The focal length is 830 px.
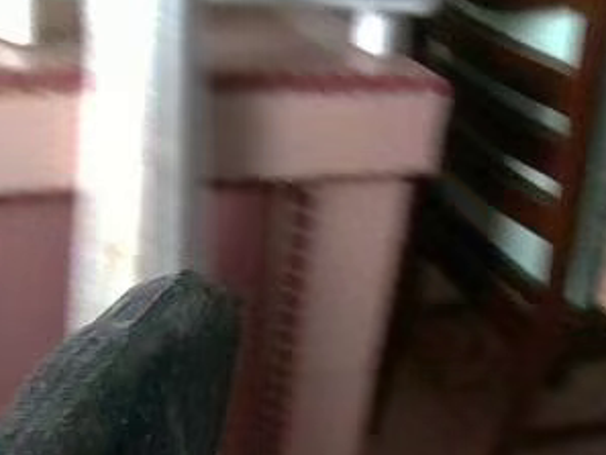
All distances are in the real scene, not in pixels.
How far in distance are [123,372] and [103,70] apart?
48.5 centimetres

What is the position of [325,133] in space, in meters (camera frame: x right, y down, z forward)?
(0.019, -0.071, 0.630)

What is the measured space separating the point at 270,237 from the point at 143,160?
0.189 meters

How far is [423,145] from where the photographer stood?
678 mm

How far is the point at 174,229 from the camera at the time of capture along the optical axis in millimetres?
570

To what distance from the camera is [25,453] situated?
0.220ft

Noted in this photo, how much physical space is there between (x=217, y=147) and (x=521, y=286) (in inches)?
18.60

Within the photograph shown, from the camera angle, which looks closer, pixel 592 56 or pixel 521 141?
pixel 592 56

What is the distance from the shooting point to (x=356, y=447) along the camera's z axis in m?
0.873

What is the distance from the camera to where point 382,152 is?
66.3 cm

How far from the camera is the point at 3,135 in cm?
55.0

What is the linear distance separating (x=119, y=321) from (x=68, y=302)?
61.9 centimetres

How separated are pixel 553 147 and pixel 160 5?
462 mm

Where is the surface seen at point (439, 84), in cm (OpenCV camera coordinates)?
(11.4, -11.7, 66.6)

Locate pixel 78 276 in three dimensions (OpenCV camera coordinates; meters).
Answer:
(-0.173, 0.039, 0.672)

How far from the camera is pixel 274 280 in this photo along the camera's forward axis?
73.4cm

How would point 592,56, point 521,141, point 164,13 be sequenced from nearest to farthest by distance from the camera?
point 164,13 → point 592,56 → point 521,141

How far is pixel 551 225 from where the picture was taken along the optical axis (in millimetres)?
850

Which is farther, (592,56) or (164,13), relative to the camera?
(592,56)

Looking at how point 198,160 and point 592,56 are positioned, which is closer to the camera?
point 198,160

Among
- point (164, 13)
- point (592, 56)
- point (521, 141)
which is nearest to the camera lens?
point (164, 13)

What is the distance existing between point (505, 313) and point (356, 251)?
12.01 inches

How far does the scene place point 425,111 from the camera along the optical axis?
0.662 metres
